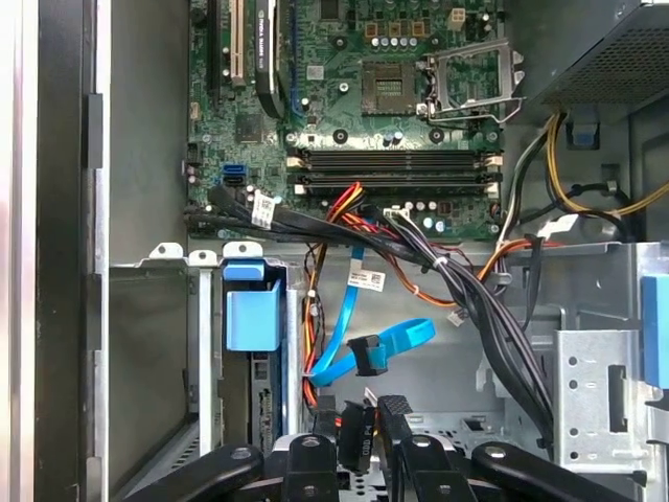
(1) How much is the distance from the spot at (x=143, y=440) to the spot at (x=296, y=220) in millimetres?
Solution: distance from the spot at (x=143, y=440) to the spot at (x=296, y=220) is roughly 159 mm
(2) Is distance camera to the spot at (x=22, y=471) smaller than 200 mm?
Solution: No
(3) From the camera's point of view, which is nearer: the spot at (x=143, y=440) or the spot at (x=289, y=464)?
Solution: Weighing the spot at (x=143, y=440) against the spot at (x=289, y=464) for camera distance, the nearer is the spot at (x=289, y=464).
(4) How far is the spot at (x=296, y=220) from me, looking through this camera in millimetres?
Solution: The distance from the camera to the spot at (x=296, y=220) is 250 mm.
